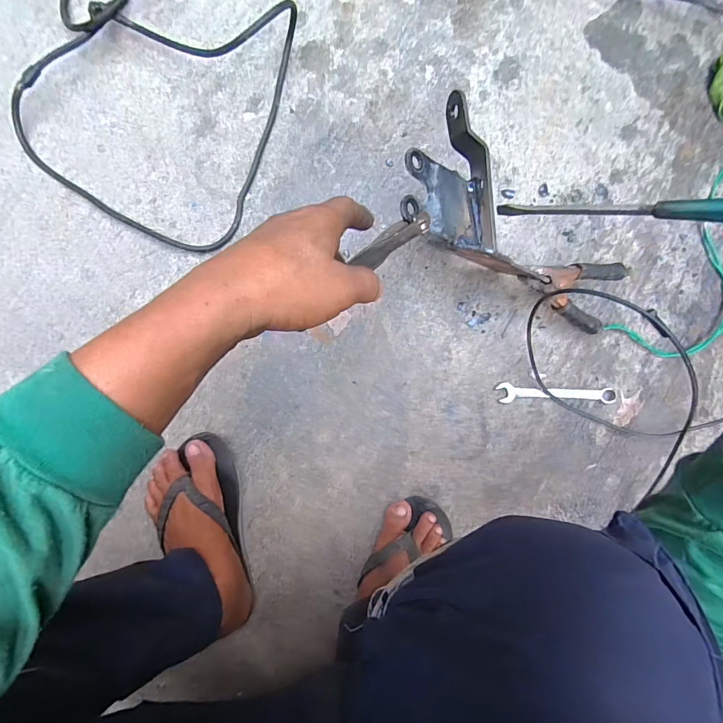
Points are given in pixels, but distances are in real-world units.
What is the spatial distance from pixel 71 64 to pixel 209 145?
23.1 centimetres

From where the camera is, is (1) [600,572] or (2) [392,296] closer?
(1) [600,572]

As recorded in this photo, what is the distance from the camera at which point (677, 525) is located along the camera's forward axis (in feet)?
0.878

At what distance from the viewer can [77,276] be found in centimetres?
55.2

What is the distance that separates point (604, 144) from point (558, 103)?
0.295 feet

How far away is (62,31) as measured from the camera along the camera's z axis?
0.577 metres

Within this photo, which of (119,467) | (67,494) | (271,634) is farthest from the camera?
(271,634)

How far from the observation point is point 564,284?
1.636 ft

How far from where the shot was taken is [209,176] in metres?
0.562

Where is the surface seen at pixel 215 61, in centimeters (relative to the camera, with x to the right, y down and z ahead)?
(-21.0, -43.2, 57.7)

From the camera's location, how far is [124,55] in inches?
22.59

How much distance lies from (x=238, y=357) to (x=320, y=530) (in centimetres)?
25.7

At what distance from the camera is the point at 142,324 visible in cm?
18.8

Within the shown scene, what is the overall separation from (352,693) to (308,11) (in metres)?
0.789

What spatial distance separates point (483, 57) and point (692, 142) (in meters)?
0.329

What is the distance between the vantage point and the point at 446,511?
21.33 inches

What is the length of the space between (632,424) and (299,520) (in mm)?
475

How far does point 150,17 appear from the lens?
1.880 feet

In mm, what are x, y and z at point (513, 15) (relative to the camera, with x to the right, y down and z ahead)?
(224, -509, 591)

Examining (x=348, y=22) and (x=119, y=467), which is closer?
(x=119, y=467)

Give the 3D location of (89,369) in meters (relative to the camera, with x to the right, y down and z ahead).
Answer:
(-0.118, 0.003, 0.174)

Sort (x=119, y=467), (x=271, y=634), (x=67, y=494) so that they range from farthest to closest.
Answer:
1. (x=271, y=634)
2. (x=119, y=467)
3. (x=67, y=494)
